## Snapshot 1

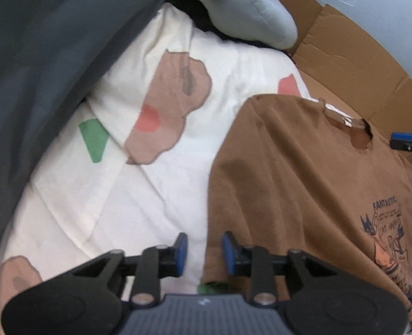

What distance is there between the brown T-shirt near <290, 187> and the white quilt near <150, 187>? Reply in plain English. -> Straight-line distance, the brown T-shirt near <290, 187> to the white quilt near <150, 187>: 14.4 cm.
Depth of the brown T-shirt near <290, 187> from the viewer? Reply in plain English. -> Seen from the camera, the brown T-shirt near <290, 187> lies at a depth of 20.7 cm.
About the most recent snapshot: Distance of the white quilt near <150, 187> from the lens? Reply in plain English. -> The camera is separated from the white quilt near <150, 187> by 18.0 cm.
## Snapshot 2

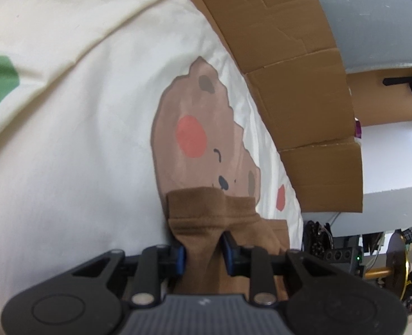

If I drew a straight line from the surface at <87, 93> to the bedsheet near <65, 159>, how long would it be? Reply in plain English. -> The distance of the surface at <87, 93> from the bedsheet near <65, 159> is about 3.6 cm.
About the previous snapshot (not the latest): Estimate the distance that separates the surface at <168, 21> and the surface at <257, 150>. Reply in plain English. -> The surface at <257, 150> lies at a distance from the surface at <168, 21> of about 20.9 cm.
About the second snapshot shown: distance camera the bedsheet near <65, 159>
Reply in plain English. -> The bedsheet near <65, 159> appears at a camera distance of 7.4 cm.
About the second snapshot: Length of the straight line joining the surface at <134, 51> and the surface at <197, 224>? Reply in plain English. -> Between the surface at <134, 51> and the surface at <197, 224>, the distance is 11.9 cm.
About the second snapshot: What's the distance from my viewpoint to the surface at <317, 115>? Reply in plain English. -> The surface at <317, 115> appears at a camera distance of 38.9 cm.
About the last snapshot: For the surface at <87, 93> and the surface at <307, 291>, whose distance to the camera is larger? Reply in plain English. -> For the surface at <87, 93> versus the surface at <307, 291>, the deeper object is the surface at <87, 93>.
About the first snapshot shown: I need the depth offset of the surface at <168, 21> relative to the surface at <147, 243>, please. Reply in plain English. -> The additional distance from the camera to the surface at <168, 21>, beyond the surface at <147, 243>, is 7.0 cm.
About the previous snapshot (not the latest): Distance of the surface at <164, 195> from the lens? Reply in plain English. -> The camera sees the surface at <164, 195> at a depth of 17.8 cm.
